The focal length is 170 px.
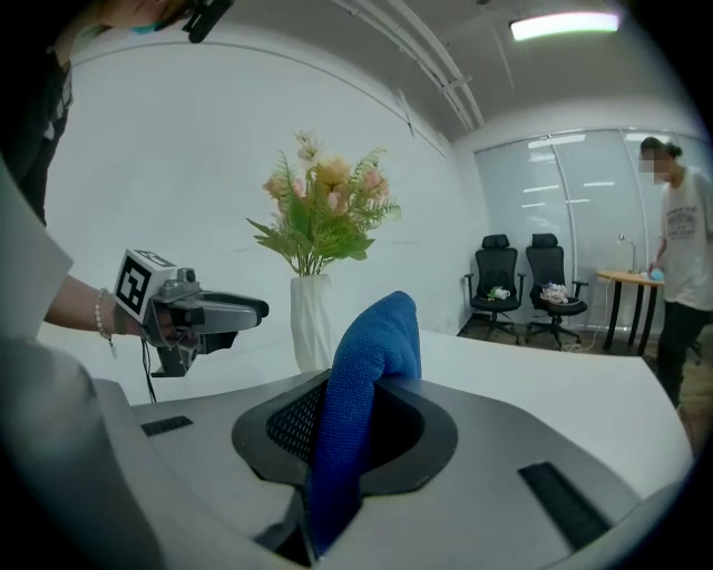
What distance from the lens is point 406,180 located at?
1.004 metres

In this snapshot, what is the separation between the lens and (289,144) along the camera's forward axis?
0.515m

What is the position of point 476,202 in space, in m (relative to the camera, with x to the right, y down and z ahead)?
(1.610, -1.118, 1.826)

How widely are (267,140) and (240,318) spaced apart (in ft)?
2.207

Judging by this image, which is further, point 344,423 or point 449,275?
point 449,275

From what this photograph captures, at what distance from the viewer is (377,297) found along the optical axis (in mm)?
824

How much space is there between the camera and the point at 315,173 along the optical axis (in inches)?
5.85

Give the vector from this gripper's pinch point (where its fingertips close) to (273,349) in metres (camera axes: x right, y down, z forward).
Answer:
(-0.254, 0.149, 0.381)

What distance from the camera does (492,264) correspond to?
1.702 meters

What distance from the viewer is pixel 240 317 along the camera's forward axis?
162mm

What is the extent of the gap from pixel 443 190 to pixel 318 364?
1.883 meters

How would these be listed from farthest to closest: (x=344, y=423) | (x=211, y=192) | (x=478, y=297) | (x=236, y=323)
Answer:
(x=478, y=297)
(x=211, y=192)
(x=236, y=323)
(x=344, y=423)

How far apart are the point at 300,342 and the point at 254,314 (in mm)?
63

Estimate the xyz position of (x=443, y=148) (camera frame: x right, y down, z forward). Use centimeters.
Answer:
(108.5, -168.5, 158.3)

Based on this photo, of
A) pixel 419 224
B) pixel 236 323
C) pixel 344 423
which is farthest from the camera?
pixel 419 224

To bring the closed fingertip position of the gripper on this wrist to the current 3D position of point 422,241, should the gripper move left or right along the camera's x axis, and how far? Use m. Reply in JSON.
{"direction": "right", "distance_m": 0.483}

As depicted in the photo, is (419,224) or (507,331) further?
(507,331)

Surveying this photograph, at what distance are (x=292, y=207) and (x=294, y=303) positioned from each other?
10.7 cm

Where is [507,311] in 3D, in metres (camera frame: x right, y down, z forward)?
(1.488, 0.249, 1.309)

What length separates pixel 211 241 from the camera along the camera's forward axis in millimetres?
389

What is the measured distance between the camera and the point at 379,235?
32.79 inches

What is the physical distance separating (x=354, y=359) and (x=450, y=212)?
192.9cm

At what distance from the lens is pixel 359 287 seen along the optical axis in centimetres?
75.0

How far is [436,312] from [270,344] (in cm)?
122.4

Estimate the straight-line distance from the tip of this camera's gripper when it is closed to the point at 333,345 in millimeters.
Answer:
97

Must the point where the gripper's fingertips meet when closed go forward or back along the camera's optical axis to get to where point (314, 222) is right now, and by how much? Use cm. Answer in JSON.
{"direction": "forward", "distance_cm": 6.0}

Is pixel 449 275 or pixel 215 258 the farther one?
pixel 449 275
